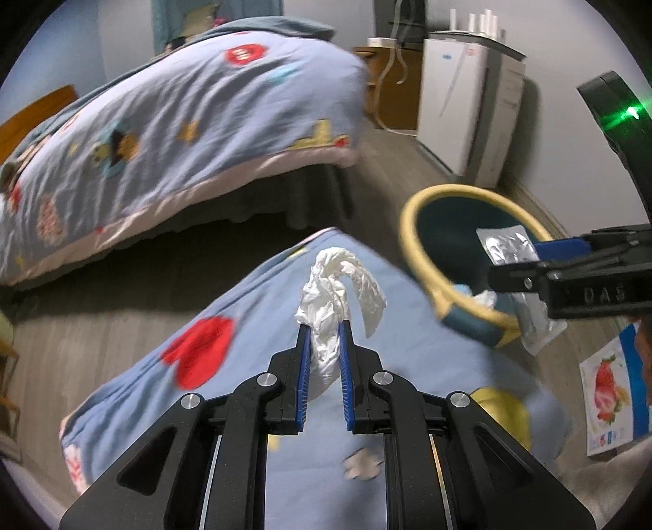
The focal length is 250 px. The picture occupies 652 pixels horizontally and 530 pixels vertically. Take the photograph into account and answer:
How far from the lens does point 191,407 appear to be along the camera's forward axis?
0.06 m

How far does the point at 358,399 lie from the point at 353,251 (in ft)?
0.80

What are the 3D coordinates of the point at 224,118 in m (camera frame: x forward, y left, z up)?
(0.314, 0.157, 0.232)

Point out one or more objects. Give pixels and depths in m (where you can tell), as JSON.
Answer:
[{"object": "strawberry-print box", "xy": [606, 391]}, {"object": "crumpled white tissue", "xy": [333, 294], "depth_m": 0.119}, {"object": "blue cartoon quilt", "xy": [227, 326], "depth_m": 0.241}, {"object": "white appliance", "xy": [468, 109], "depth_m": 0.608}]

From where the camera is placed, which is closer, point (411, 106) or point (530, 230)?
point (530, 230)

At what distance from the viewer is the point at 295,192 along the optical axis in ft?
1.49

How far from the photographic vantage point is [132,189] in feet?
1.20

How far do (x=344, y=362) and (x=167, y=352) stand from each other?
21.9cm

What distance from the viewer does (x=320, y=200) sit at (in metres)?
0.48

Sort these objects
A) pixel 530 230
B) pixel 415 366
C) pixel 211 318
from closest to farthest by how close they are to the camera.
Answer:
pixel 415 366
pixel 211 318
pixel 530 230

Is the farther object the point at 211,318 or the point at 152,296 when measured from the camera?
the point at 152,296

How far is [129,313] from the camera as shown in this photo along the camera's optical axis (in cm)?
52.4

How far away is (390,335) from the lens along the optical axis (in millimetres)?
233

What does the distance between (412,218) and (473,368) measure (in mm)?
193

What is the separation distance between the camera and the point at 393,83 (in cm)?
100.4

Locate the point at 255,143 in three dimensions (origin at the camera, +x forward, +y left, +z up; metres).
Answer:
(0.302, 0.096, 0.171)

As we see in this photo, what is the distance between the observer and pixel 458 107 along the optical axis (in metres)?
0.65

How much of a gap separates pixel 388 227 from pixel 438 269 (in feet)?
0.87
